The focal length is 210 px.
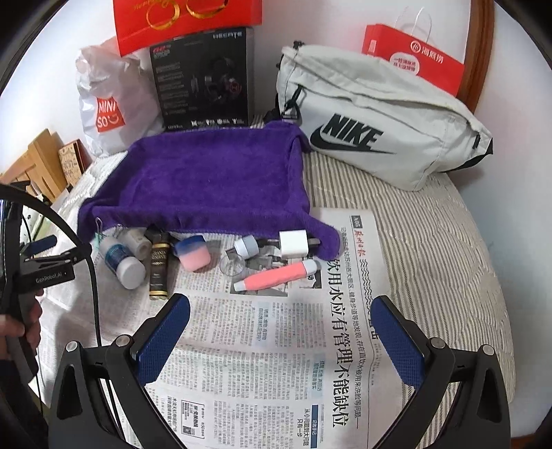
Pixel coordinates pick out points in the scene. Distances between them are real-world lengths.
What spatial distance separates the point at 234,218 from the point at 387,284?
0.189m

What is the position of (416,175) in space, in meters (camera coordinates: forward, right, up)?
(0.286, 0.221, 0.097)

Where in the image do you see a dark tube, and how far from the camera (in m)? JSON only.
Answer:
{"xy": [159, 267], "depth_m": 0.207}

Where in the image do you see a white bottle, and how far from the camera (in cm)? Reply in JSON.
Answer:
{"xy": [124, 264], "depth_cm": 18.6}

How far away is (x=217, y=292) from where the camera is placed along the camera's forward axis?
21.1 cm

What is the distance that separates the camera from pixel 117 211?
0.229 meters

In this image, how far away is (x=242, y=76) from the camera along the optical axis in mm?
329

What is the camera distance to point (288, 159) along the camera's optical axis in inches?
12.63

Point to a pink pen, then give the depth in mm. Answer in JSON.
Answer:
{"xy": [276, 276], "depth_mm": 213}

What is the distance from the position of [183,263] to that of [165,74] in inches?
15.88

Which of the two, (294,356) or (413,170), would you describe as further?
(413,170)

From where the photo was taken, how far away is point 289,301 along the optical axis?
0.683 ft

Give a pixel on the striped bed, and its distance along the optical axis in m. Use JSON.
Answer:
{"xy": [431, 241], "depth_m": 0.259}

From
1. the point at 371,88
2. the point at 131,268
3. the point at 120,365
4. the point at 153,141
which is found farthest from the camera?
the point at 153,141

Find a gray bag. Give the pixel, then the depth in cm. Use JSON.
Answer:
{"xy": [375, 127], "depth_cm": 26.6}

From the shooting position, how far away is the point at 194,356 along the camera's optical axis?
16.0cm

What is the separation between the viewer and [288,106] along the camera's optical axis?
0.307 metres

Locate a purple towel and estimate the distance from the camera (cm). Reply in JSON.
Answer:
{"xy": [206, 180], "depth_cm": 30.8}

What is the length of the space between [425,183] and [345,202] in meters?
0.209

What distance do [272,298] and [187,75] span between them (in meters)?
0.446

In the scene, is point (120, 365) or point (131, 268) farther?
point (131, 268)

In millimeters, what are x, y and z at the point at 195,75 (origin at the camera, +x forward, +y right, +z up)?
(315, -174, 325)

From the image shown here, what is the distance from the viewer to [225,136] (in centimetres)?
35.3
